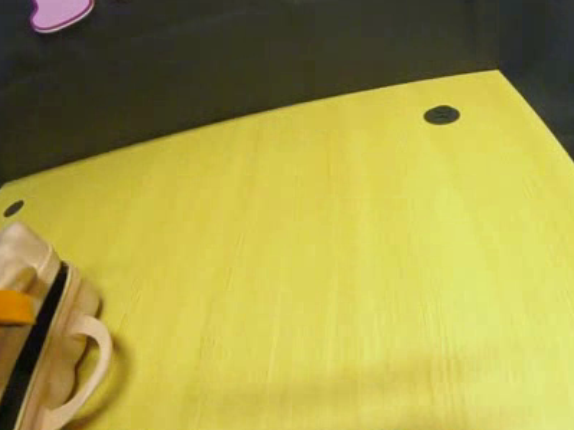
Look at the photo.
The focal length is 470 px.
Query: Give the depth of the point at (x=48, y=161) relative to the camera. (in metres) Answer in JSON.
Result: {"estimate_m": 0.861}
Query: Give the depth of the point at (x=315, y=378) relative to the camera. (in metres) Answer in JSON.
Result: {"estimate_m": 0.386}
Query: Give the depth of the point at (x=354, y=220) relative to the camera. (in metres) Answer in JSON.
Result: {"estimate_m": 0.540}
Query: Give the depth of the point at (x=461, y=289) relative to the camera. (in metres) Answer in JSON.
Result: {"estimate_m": 0.415}
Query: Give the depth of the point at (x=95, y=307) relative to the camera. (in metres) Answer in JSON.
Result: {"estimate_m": 0.520}
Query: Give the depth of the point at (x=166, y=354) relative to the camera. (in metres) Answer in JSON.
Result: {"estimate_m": 0.455}
